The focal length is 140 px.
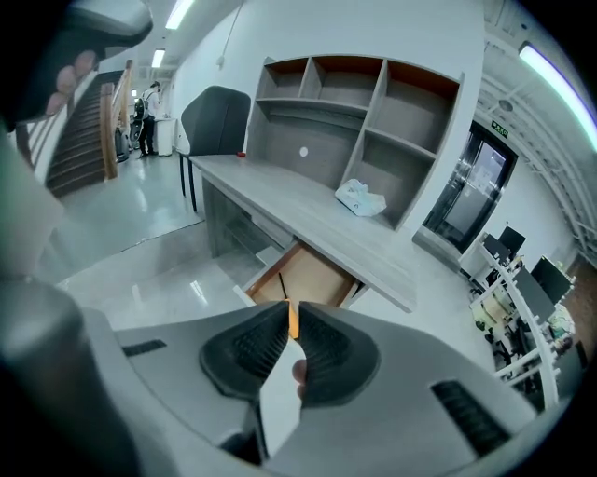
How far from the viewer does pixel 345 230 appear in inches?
13.24

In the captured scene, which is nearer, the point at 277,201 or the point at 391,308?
the point at 277,201

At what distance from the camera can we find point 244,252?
3.641ft

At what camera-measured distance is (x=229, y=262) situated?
0.991m

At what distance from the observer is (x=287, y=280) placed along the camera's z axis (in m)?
0.361

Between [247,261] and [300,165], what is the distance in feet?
2.562

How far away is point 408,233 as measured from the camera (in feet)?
1.524

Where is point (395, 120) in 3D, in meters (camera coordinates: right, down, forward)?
(0.377, -0.437, 0.378)

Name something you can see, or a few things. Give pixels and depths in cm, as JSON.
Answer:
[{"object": "drawer", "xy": [312, 275], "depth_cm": 37.2}]

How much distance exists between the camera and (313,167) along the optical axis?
2.207ft

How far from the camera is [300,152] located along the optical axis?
0.683 metres

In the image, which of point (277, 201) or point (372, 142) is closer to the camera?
point (277, 201)

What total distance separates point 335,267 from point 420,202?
43.5 cm

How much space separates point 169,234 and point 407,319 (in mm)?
1699

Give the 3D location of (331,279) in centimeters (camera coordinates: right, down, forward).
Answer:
(9.4, 12.0, 36.6)

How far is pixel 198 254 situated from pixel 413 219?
1.333 meters

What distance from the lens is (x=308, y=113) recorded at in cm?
55.9
